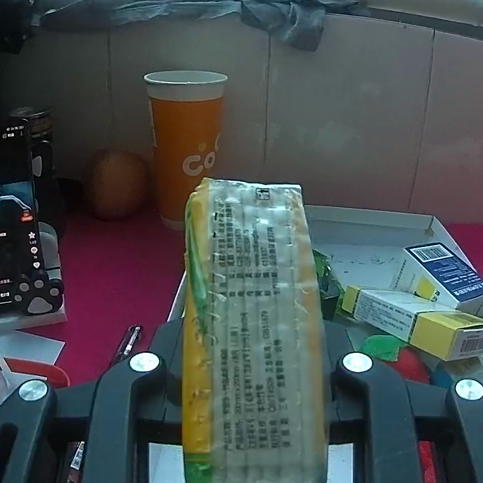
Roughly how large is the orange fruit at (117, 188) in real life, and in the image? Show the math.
Actual size ≈ 7.9 cm
Opposite edges: (117, 150), (117, 220)
Size in the image = 220 - 150 = 70 px
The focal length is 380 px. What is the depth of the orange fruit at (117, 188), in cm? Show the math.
Depth = focal length × actual size / size in the image = 380 × 7.9 / 70 = 42.9 cm
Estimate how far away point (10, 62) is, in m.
0.412
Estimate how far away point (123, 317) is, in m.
0.285
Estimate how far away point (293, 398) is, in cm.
6.4
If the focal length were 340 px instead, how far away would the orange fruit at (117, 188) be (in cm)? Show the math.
Depth = focal length × actual size / size in the image = 340 × 7.9 / 70 = 38.4 cm
